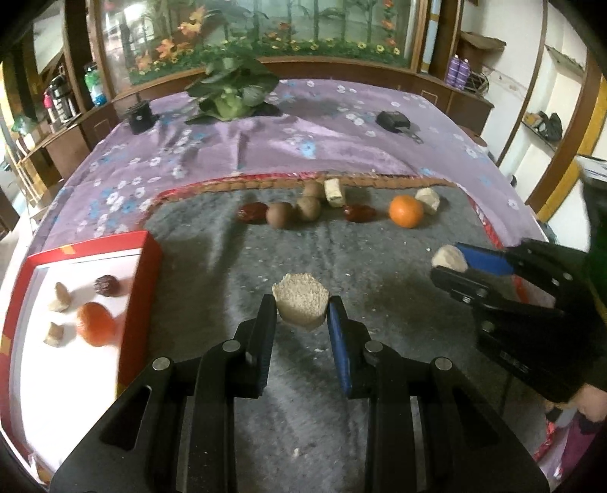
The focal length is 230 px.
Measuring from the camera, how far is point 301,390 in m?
0.13

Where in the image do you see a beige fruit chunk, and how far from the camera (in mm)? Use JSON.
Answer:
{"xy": [300, 302], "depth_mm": 113}

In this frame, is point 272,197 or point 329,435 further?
point 272,197

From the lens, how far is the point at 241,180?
236mm

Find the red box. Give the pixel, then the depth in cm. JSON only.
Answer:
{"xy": [152, 261], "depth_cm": 16.5}

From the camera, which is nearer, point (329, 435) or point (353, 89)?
point (329, 435)

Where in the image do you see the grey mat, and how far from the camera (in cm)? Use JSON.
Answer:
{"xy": [211, 273], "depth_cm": 17.6}

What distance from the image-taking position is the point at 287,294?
0.12m

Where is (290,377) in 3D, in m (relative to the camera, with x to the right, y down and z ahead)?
(-0.007, 0.083, 0.133)

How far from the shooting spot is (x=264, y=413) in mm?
118

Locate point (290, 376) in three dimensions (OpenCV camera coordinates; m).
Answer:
(-0.007, 0.082, 0.133)

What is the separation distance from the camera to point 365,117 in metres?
0.38

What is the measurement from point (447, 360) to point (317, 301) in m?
0.07

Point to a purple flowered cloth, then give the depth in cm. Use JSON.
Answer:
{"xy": [264, 143], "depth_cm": 30.0}

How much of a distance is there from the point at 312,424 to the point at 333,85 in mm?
651

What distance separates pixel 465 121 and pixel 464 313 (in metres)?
1.56

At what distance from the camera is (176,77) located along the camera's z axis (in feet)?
2.79

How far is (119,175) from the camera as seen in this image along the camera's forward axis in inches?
10.85

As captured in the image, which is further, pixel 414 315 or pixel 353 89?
pixel 353 89

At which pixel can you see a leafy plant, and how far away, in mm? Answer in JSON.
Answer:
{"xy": [231, 91], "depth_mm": 304}

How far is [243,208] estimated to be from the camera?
0.20 metres

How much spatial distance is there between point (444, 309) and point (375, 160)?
0.19 metres
